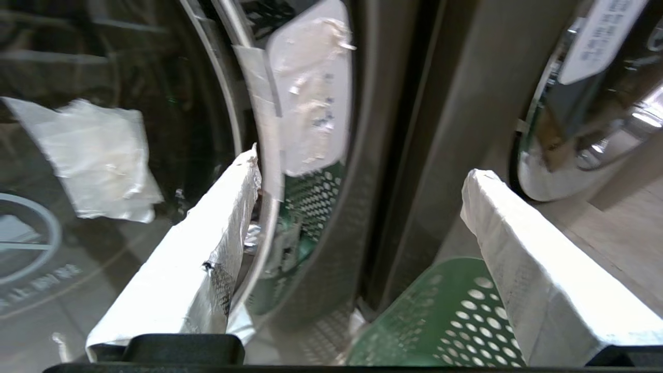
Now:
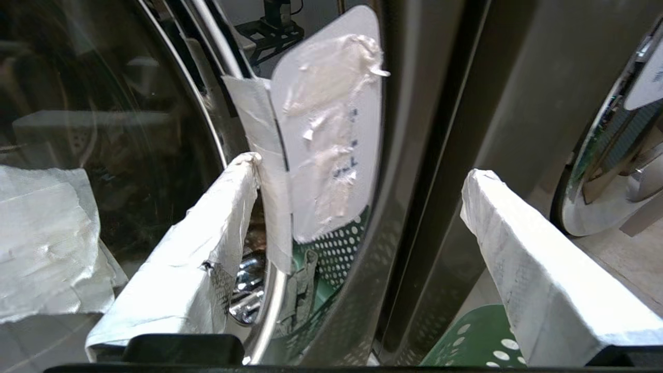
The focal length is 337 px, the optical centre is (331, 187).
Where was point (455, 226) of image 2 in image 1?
[428, 187]
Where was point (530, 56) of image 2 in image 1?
[479, 38]
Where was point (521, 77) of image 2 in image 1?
[473, 55]
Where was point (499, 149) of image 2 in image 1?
[459, 117]
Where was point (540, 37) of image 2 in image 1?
[486, 22]
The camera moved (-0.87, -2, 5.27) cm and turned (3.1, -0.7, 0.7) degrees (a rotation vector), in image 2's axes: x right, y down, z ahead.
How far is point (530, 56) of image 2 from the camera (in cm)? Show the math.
In image 1: (479, 38)
Lens distortion: small
With the camera's turn undone = (479, 38) rotated by (-3.1, 0.7, -0.7) degrees = (479, 57)
Disparity in x = 479 - 530 = -51 px
Pixels from centre = 479 - 331 = 148 px
Depth = (focal length * move right - pixels from centre * move ahead) / disparity = (337 * (-0.87) - 148 * 5.27) / (-51) = (-293.19 - 779.96) / (-51) = -1073.15 / (-51) = 21.0 cm
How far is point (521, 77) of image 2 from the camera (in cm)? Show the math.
In image 1: (473, 55)
Lens distortion: small
With the camera's turn undone = (473, 55) rotated by (-3.1, 0.7, -0.7) degrees = (474, 73)
Disparity in x = 474 - 521 = -47 px
Pixels from centre = 474 - 331 = 143 px
Depth = (focal length * move right - pixels from centre * move ahead) / disparity = (337 * (-0.87) - 143 * 5.27) / (-47) = (-293.19 - 753.61) / (-47) = -1046.8 / (-47) = 22.3 cm
